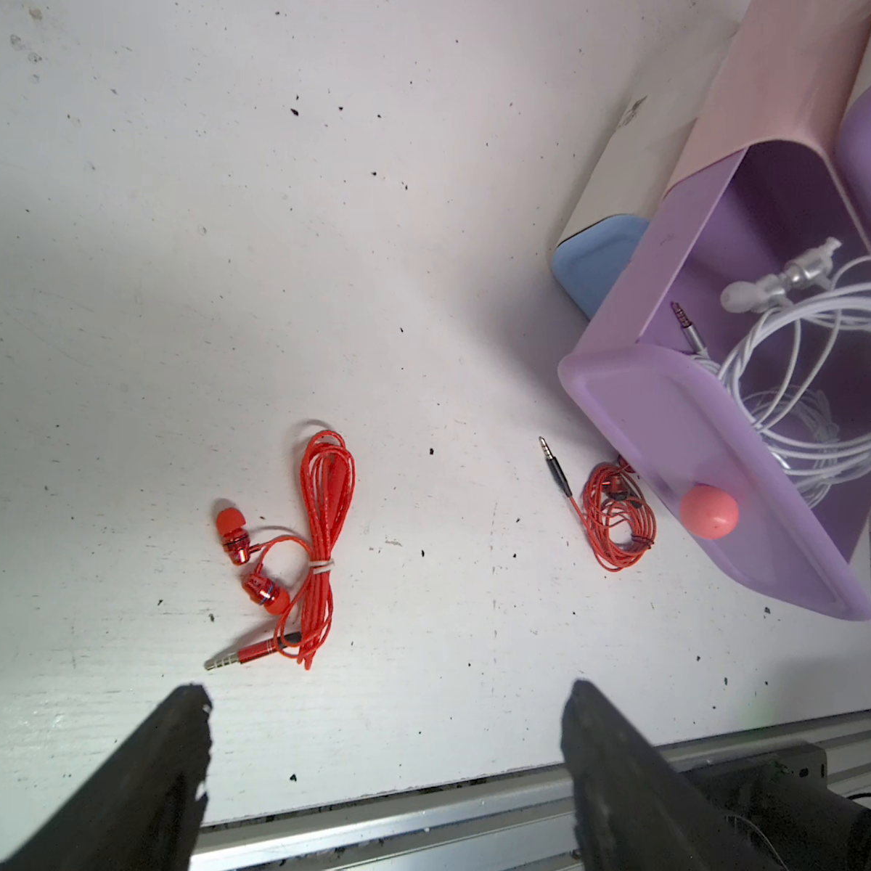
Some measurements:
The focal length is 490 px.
**Question:** Should the jaws be shifted right to match up with the pink knob at <710, 509>? (Y/N)
**Answer:** Y.

**Question:** how far till the fingertips are even with the pink knob at <710, 509>
(Unit: inches)
**Answer:** ~4.9 inches.

